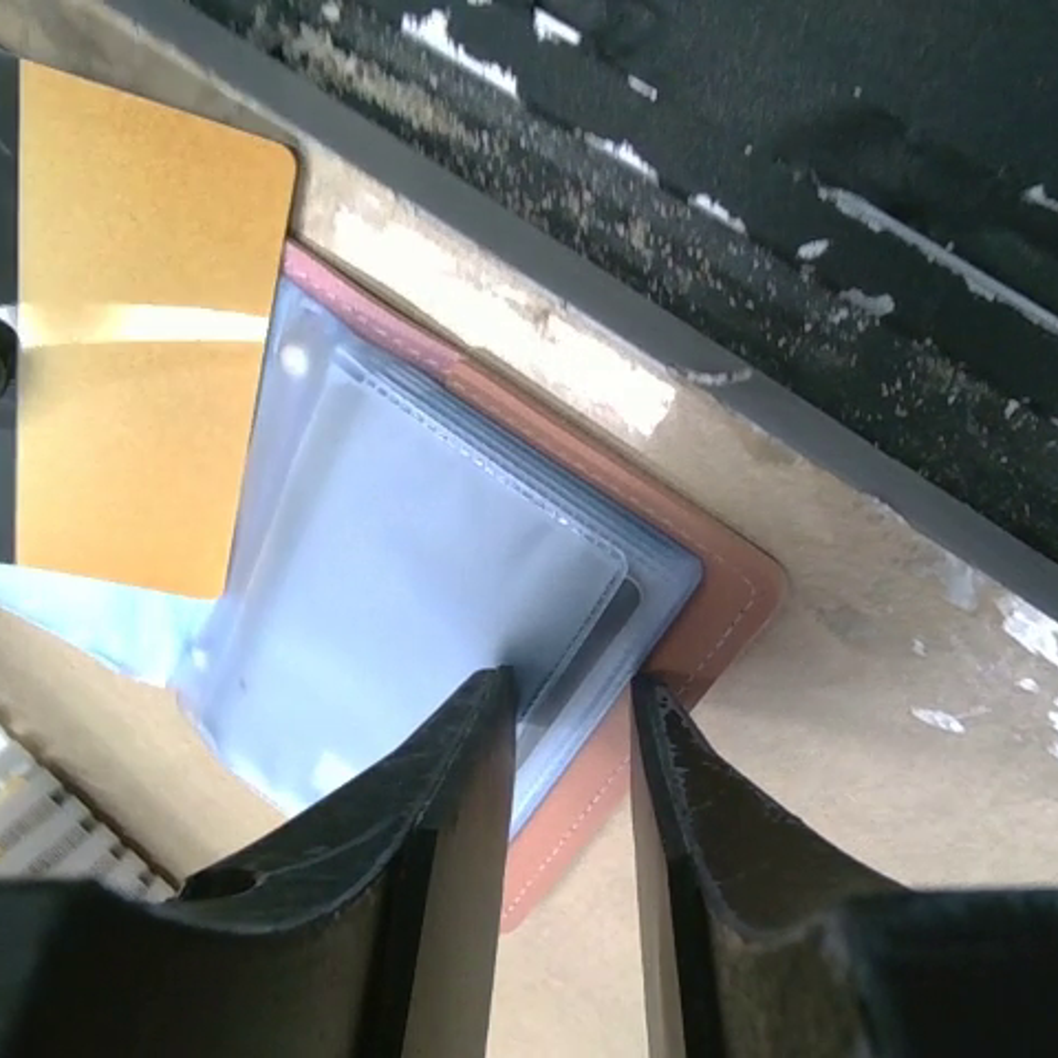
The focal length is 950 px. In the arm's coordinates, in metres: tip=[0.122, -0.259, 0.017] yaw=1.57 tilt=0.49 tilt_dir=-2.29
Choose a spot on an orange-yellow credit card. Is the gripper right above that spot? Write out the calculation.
Orange-yellow credit card: at (78, 203)
Spot straight below the gripper: (571, 689)
Offset right in the picture ~ -0.073 m
Offset up in the picture ~ 0.069 m
Picture right, in the arm's axes = (cos(yaw), sin(yaw)) = (cos(1.57), sin(1.57)) = (0.001, 1.000)
Picture up, in the arm's axes = (-sin(yaw), cos(yaw)) = (-1.000, 0.001)
Move = offset right * picture right + offset up * picture up = -0.073 * (0.001, 1.000) + 0.069 * (-1.000, 0.001) = (-0.069, -0.073) m
Goal = tip + move = (0.122, -0.259) + (-0.069, -0.073) = (0.053, -0.332) m
Length of the move = sqrt((-0.069)**2 + (-0.073)**2) = 0.100 m
Lined up (within 0.02 m)? 0.100 >= 0.02, so no
